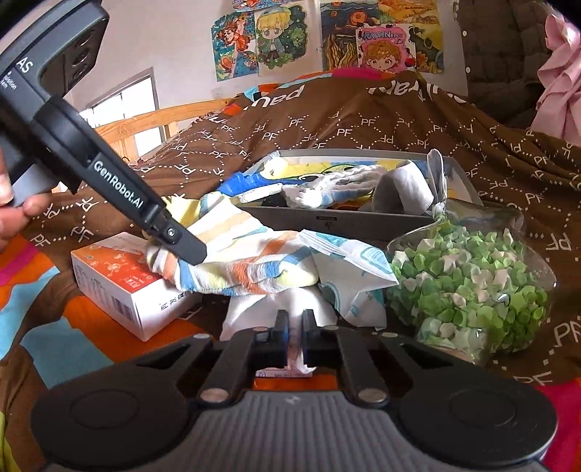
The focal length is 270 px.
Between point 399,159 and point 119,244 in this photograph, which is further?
point 399,159

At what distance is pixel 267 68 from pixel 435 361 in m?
1.338

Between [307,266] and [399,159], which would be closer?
[307,266]

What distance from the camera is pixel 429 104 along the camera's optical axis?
52.0cm

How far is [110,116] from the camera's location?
5.084ft

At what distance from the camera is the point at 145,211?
11.4 cm

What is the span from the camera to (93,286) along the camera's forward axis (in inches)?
7.62

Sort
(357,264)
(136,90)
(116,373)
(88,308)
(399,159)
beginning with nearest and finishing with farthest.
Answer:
(116,373) → (357,264) → (88,308) → (399,159) → (136,90)

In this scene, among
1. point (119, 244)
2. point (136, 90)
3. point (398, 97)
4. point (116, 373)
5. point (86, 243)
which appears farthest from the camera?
point (136, 90)

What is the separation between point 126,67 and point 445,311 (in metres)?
2.100

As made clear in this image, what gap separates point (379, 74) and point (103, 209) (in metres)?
0.773

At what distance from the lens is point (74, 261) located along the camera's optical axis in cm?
20.2

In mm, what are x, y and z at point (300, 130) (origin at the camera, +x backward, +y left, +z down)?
(-586, -14, -285)

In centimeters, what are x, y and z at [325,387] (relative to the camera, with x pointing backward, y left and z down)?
(-16.1, -2.1, 8.9)

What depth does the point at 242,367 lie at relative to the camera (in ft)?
0.223

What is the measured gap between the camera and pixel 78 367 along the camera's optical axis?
0.457 ft

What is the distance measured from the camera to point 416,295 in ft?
0.577

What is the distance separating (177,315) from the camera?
20.9 centimetres

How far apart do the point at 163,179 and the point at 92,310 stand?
274 millimetres

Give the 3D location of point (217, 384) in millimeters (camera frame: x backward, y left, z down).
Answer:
(-59, 19, 33)

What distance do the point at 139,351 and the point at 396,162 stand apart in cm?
48.1

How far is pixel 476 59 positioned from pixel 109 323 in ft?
3.407

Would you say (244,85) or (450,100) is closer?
(450,100)
